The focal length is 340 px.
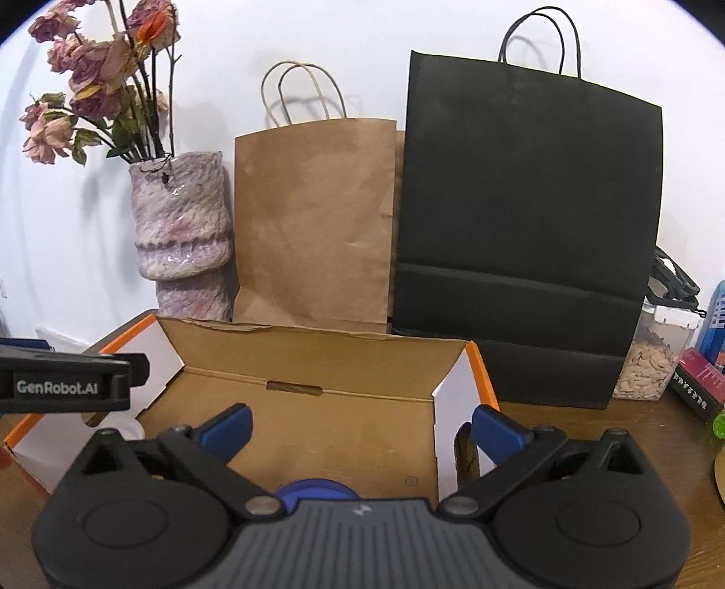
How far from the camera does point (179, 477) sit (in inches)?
2.77

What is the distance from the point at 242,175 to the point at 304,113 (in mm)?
110

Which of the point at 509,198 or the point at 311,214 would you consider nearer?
the point at 509,198

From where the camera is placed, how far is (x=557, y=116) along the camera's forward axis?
0.691 feet

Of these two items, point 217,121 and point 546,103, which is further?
point 217,121

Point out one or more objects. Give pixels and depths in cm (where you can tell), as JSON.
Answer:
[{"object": "blue round lid", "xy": [313, 492]}, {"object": "black paper bag", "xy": [526, 227], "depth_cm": 25.7}, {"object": "cap", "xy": [120, 426]}]

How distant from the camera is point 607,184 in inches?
8.56

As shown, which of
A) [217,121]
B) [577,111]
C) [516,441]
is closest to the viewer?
[516,441]

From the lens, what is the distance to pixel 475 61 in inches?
8.34

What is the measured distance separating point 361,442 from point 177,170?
34.0 cm

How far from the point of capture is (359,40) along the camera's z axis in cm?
29.4

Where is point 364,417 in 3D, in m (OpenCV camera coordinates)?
(0.001, 0.081, 0.297)

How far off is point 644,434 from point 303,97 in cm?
55.4

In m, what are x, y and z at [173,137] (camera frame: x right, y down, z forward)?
(-0.287, -0.287, 0.389)

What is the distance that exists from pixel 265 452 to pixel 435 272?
8.32 inches

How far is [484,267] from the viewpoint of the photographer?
281 mm

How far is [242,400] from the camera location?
308 millimetres

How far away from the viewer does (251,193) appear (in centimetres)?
36.5
